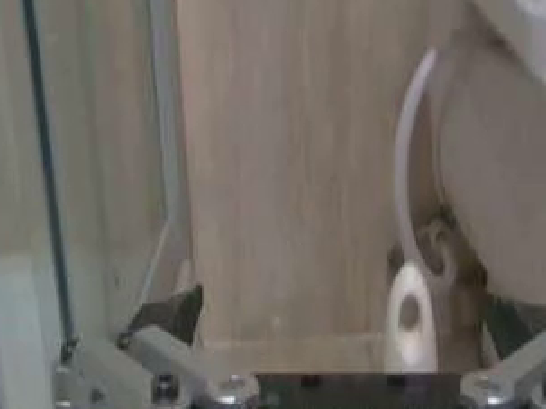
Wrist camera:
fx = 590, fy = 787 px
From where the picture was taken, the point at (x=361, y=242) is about 33.5 in away.
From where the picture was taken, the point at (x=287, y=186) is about 32.6 in away.
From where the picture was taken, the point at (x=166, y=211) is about 33.4 in away.
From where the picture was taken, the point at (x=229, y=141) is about 32.1 in away.
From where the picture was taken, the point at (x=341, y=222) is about 33.3 in away.
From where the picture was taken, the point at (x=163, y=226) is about 33.3 in away.
